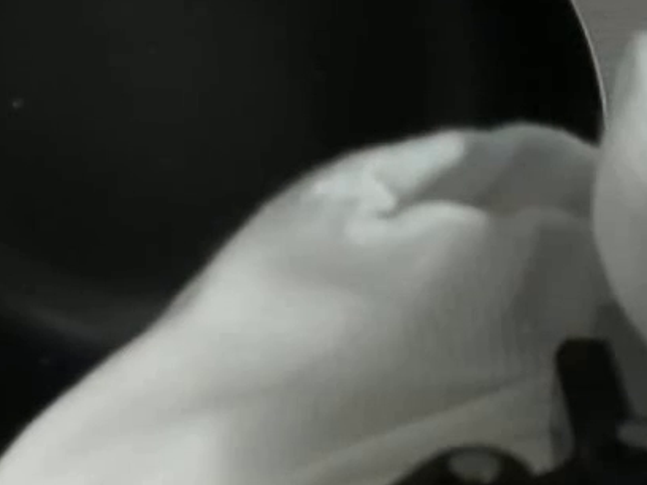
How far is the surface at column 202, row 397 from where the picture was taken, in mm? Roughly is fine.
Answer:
179 mm
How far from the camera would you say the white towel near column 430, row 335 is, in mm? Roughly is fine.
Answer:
174 mm
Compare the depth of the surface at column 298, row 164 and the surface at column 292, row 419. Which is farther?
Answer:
the surface at column 298, row 164
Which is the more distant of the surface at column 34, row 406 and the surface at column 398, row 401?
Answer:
the surface at column 34, row 406
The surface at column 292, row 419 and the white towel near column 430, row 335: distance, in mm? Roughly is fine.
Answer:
25 mm
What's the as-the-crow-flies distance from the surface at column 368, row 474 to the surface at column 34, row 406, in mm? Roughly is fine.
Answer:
290 mm
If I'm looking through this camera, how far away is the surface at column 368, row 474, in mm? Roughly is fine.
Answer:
172 mm
